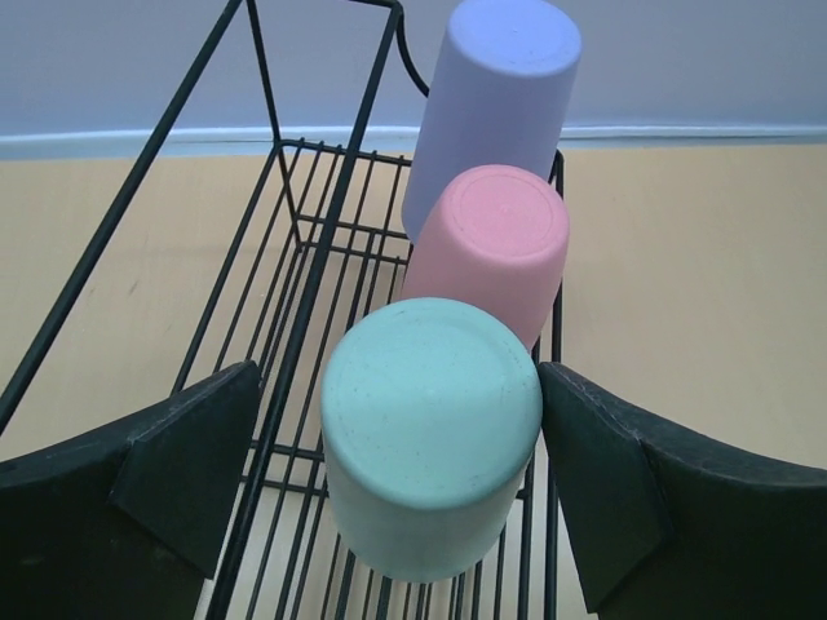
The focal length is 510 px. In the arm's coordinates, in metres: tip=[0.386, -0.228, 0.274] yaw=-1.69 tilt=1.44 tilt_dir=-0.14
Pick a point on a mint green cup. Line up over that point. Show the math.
Mint green cup: pixel (430, 439)
Where the gripper would land: (397, 372)
Error right in the picture ~ 0.007 m
Error up in the picture ~ -0.024 m
Picture right, in the arm's axes = (cos(yaw), sin(yaw)) = (cos(-1.69), sin(-1.69)) = (-0.119, -0.993)
Picture up, in the arm's axes = (-sin(yaw), cos(yaw)) = (0.993, -0.119)
Move = error right * picture right + error up * picture up = 0.007 * (-0.119, -0.993) + (-0.024) * (0.993, -0.119) = (-0.025, -0.004) m
New position = tip + move = (0.386, -0.228) + (-0.025, -0.004) = (0.361, -0.232) m
Distance to move = sqrt((-0.025)**2 + (-0.004)**2) = 0.025 m
Lined up already (within 0.02 m)? 0.025 >= 0.02, so no
